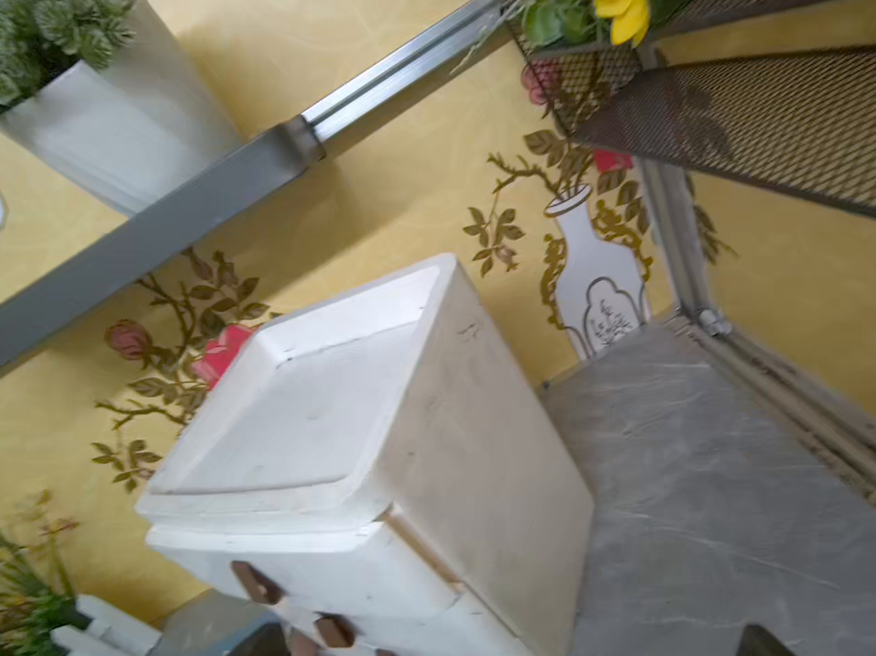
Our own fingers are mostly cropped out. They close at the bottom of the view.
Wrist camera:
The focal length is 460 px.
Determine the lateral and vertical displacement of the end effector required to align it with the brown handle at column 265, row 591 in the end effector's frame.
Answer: Left: 6.4in / down: 6.8in.
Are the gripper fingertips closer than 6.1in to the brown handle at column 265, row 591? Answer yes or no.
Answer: No.
